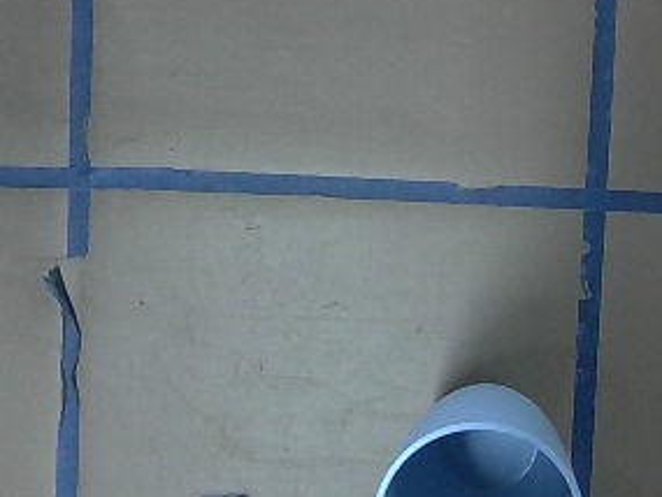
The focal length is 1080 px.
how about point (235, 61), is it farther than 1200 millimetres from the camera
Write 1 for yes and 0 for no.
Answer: 0
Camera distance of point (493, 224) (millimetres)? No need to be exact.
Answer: Approx. 498 millimetres.
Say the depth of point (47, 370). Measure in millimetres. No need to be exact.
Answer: Approx. 542 millimetres.
